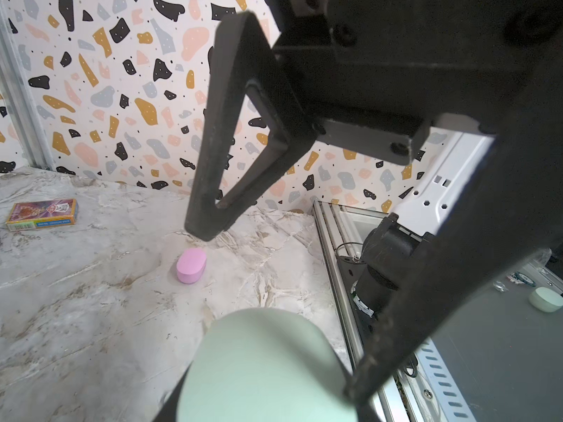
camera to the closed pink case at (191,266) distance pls 0.358 m
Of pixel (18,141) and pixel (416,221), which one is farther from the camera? Pixel (18,141)
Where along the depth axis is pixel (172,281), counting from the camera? 0.357 m
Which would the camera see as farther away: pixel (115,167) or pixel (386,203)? Pixel (386,203)
